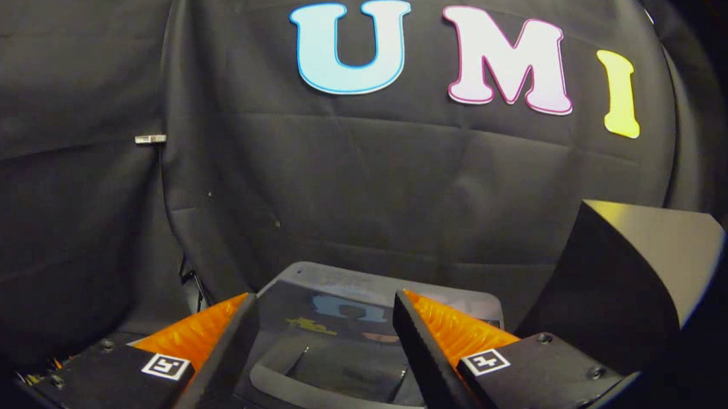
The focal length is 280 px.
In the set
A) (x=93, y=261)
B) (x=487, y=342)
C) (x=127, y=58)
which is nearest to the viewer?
(x=487, y=342)

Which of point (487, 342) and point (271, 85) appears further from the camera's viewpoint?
point (271, 85)

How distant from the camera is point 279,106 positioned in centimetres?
69.0

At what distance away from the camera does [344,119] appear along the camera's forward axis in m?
0.68

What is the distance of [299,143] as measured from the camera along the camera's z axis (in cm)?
71.5

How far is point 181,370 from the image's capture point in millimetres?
59

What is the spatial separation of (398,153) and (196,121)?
63.6cm

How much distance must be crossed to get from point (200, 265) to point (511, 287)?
3.473ft

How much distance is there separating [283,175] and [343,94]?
29.9 centimetres

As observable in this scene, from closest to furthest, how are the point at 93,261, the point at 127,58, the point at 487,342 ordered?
the point at 487,342, the point at 127,58, the point at 93,261

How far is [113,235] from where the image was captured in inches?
26.19

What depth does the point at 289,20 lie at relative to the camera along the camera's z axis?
1.994 feet

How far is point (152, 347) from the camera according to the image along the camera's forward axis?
7.2 cm

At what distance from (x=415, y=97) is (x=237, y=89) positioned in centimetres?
50.1

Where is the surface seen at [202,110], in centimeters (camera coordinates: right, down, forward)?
(-50.0, -33.6, 72.7)

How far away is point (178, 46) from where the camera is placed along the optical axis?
630mm

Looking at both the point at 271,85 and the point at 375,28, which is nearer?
the point at 375,28

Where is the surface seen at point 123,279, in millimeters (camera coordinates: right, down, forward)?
(-872, 348, 723)

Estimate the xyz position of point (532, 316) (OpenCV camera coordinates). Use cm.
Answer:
(58.8, 44.5, 76.0)

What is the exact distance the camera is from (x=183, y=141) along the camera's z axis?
75.1cm

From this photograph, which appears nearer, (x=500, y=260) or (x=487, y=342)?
(x=487, y=342)

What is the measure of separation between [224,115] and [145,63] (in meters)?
0.38

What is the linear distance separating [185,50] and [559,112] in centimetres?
115.2
